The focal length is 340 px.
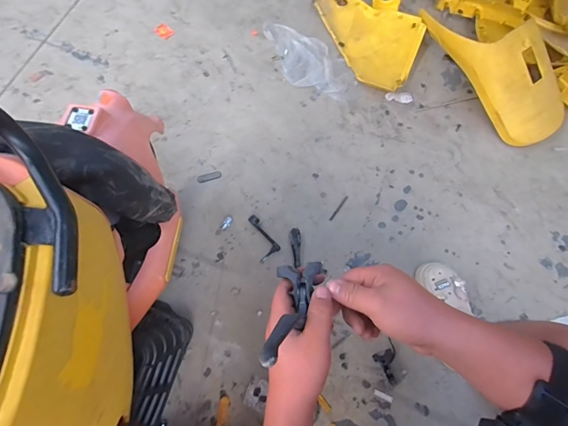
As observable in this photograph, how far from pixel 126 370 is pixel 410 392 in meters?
0.64

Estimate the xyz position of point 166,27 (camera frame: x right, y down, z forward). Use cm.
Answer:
(-42.1, -67.6, 127.5)

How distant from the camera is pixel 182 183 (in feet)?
3.45

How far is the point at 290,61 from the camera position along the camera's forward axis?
3.914 feet

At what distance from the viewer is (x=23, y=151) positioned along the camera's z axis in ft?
1.18

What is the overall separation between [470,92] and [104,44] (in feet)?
4.21

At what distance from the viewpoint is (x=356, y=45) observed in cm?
119.7

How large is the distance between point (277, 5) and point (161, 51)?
465mm

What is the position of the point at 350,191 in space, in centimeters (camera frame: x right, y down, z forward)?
(20.3, -6.4, 100.3)

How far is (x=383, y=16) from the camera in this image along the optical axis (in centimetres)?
120.9

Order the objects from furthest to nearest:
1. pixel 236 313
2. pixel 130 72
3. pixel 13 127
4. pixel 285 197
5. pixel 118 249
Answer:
1. pixel 130 72
2. pixel 285 197
3. pixel 236 313
4. pixel 118 249
5. pixel 13 127

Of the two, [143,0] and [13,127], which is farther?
[143,0]

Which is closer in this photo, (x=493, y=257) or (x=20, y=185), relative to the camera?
(x=20, y=185)

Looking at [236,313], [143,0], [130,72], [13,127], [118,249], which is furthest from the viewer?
[143,0]

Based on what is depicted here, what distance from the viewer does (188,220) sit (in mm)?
1013

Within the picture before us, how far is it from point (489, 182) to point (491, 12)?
1.953 feet

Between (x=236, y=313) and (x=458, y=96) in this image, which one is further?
(x=458, y=96)

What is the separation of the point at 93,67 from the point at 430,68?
116.2cm

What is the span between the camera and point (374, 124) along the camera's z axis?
42.87 inches

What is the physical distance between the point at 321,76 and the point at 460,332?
102.8cm

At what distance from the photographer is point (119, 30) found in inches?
50.52

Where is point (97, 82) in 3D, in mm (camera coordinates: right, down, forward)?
(-618, -437, 1194)

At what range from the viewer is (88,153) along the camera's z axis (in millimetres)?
467
